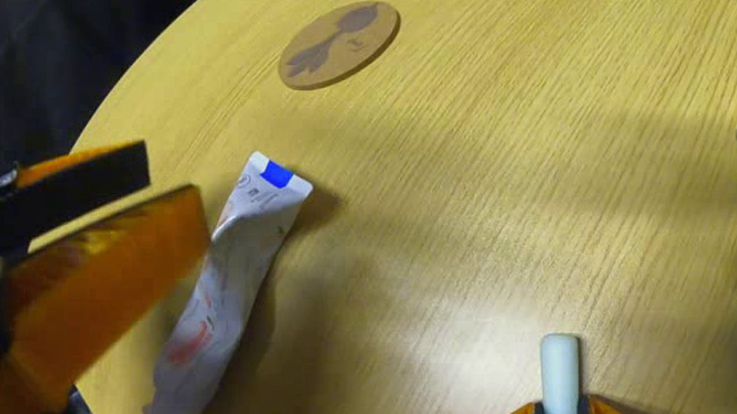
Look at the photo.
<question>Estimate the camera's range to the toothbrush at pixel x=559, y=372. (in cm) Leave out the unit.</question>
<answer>12.1</answer>
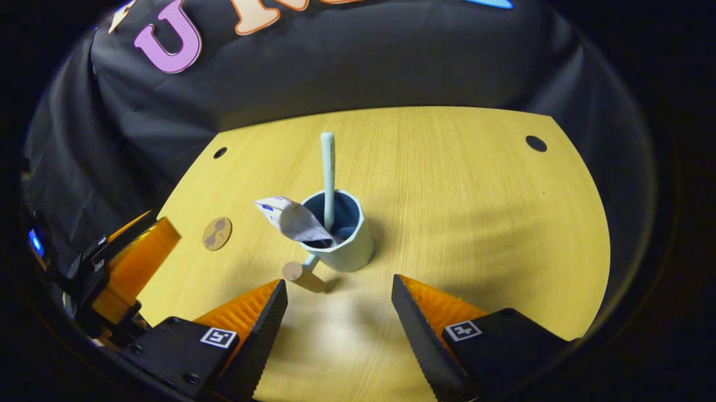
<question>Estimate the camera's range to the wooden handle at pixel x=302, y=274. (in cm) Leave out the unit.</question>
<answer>18.4</answer>
